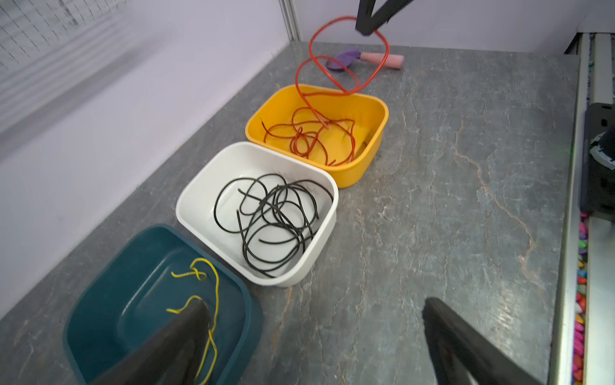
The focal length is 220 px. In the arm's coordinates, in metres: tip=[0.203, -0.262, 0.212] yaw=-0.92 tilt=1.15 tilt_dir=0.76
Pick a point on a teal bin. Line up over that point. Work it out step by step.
Teal bin: pixel (118, 314)
Going straight down, the gripper lands at: (351, 351)
Offset right in the picture ~ -0.338 m
Offset up in the picture ~ 0.049 m
Picture right, in the arm's axes = (cos(yaw), sin(yaw)) = (cos(-0.92), sin(-0.92)) = (0.606, -0.796)
Picture up, in the arm's axes = (-sin(yaw), cos(yaw)) = (0.796, 0.606)
Move = offset right * picture right + offset up * picture up = -0.338 * (0.606, -0.796) + 0.049 * (0.796, 0.606) = (-0.166, 0.299) m
Target = tip + move = (0.203, -0.262) + (-0.166, 0.299) = (0.037, 0.037) m
Length of the move = sqrt((-0.166)**2 + 0.299**2) = 0.342 m
Lined up before the move (within 0.02 m)? 0.342 >= 0.02, so no
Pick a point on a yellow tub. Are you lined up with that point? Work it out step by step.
Yellow tub: pixel (364, 108)
Going straight down, the gripper lands at: (351, 351)
Offset right in the picture ~ 0.070 m
Offset up in the picture ~ 0.334 m
Picture right, in the arm's axes = (cos(yaw), sin(yaw)) = (cos(-0.92), sin(-0.92)) = (0.606, -0.796)
Picture up, in the arm's axes = (-sin(yaw), cos(yaw)) = (0.796, 0.606)
Move = offset right * picture right + offset up * picture up = 0.070 * (0.606, -0.796) + 0.334 * (0.796, 0.606) = (0.308, 0.147) m
Target = tip + move = (0.203, -0.262) + (0.308, 0.147) = (0.511, -0.115) m
Length of the move = sqrt(0.308**2 + 0.147**2) = 0.341 m
Lined up (within 0.02 m)? 0.341 >= 0.02, so no
